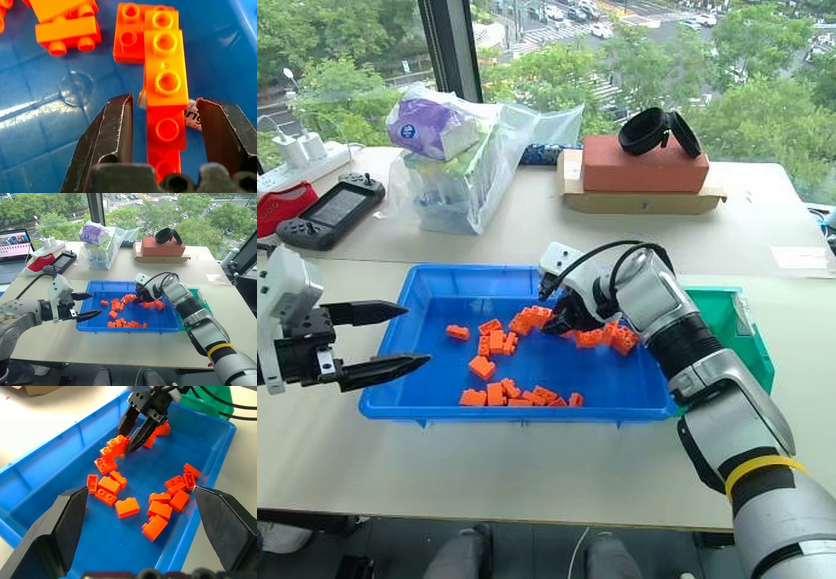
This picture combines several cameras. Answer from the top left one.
Operator: what depth is the orange brick @ [165, 75] at
Tell me briefly.
Robot: The distance between the lens and the orange brick @ [165, 75] is 93 mm.
Operator: need distance the battery @ [191, 116] to the orange brick @ [165, 75]
Tell me briefly.
Robot: Measured in 3D, the distance from the battery @ [191, 116] to the orange brick @ [165, 75] is 37 mm.
Operator: What distance separates point [34, 184] from the camera? Tell me briefly.
Robot: Looking through the camera, point [34, 184] is about 122 mm away.
Operator: Depth reading at the battery @ [191, 116]? Tell me briefly.
Robot: Measured from the camera, the battery @ [191, 116] is 120 mm away.
Operator: So how far away from us is point [20, 22] in this picture? Tell me briefly.
Robot: The z-distance from the camera to point [20, 22] is 141 mm.
Operator: Measure point [20, 22] to point [34, 184], straight line. Tell me briefly.
Robot: Point [20, 22] and point [34, 184] sit about 91 mm from each other.
